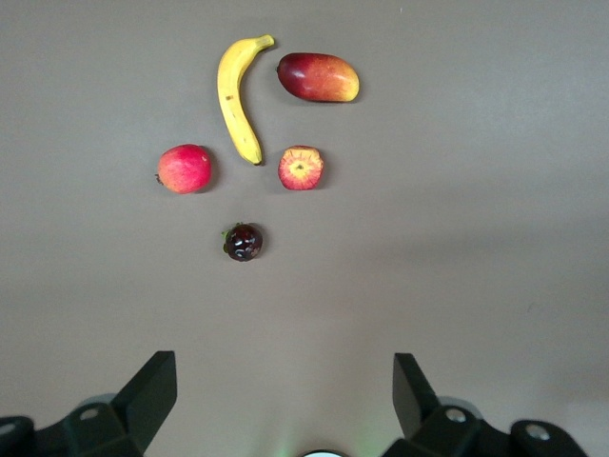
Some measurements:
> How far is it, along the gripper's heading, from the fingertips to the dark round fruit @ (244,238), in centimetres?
approx. 42 centimetres
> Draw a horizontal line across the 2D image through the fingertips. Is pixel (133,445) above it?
no
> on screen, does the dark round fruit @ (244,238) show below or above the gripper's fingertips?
above
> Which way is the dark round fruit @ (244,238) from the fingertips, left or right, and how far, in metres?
0.09 metres left
